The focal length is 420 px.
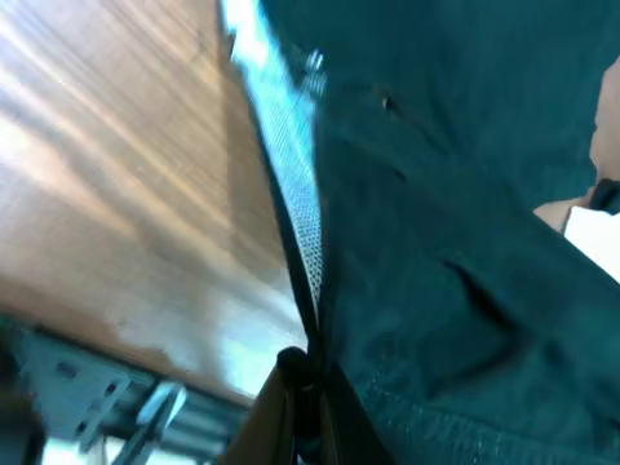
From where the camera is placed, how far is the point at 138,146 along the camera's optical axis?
29.0cm

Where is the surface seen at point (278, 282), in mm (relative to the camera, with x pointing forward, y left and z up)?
(378, 28, -45)

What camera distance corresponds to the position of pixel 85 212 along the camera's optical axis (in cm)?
28.6

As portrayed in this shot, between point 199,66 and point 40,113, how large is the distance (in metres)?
0.105

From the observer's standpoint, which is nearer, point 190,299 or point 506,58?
point 190,299

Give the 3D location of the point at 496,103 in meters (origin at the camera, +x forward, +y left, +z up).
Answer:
(0.420, -0.188, 0.130)

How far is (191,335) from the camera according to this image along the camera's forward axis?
0.353 metres

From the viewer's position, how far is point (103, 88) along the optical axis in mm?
269

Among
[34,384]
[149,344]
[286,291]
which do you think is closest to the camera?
[34,384]

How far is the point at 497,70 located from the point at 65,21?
0.370m

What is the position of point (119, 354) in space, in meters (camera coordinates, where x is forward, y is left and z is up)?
(0.328, 0.150, -0.096)

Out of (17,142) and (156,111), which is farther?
(156,111)

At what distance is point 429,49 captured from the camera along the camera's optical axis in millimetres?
367

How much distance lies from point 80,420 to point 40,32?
256 mm

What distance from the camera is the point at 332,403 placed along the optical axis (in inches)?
2.83

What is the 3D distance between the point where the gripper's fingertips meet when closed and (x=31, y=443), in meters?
0.140

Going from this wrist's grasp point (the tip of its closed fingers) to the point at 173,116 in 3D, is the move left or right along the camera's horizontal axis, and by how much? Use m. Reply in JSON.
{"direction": "left", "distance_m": 0.095}

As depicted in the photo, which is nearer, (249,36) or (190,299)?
(249,36)

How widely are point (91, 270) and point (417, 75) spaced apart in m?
0.308

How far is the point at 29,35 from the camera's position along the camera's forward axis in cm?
24.3

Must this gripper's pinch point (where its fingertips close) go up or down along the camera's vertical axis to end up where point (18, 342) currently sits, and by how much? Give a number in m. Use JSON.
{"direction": "down", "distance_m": 0.033}

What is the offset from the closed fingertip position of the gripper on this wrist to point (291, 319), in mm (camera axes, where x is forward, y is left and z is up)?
(303, 17, -49)

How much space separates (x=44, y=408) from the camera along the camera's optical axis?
178 mm

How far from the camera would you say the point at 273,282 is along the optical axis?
376 mm

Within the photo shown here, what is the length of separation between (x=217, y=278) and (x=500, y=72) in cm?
33.6

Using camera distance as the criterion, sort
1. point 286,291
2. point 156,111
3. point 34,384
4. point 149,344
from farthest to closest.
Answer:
point 286,291, point 149,344, point 156,111, point 34,384

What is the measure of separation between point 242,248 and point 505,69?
12.38 inches
